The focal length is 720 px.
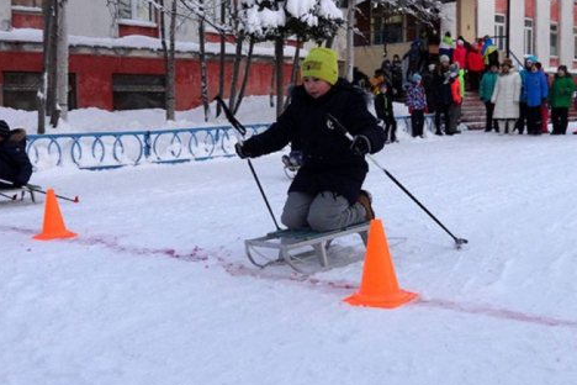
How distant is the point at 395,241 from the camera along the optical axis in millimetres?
5780

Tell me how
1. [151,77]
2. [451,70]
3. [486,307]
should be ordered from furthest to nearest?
1. [151,77]
2. [451,70]
3. [486,307]

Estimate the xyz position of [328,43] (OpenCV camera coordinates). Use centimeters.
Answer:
(100, -371, 1792)

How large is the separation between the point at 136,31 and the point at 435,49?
30.5ft

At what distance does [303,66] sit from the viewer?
16.5 feet

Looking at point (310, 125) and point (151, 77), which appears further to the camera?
point (151, 77)

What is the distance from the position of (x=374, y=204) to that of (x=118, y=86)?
14.7 meters

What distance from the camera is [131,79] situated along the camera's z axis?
21.4 metres

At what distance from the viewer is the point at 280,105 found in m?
17.8

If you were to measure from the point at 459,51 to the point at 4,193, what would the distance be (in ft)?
50.6

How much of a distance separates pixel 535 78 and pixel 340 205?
12.9 meters

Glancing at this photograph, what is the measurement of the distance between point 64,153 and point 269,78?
489 inches

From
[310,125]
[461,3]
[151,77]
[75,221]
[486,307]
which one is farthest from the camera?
[461,3]

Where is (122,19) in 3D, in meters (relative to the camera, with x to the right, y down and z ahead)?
(-4.93, -5.15, 21.14)

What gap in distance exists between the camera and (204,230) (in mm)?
6807

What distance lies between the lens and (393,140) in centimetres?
1723

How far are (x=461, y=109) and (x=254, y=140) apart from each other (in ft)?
56.9

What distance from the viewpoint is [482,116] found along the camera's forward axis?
71.0ft

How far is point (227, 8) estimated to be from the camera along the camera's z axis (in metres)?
21.7

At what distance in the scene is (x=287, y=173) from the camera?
1092cm

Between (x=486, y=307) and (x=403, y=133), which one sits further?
(x=403, y=133)

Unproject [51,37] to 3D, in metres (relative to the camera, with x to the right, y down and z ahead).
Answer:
(-5.09, -3.32, 15.22)

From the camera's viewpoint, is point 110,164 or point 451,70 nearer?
point 110,164
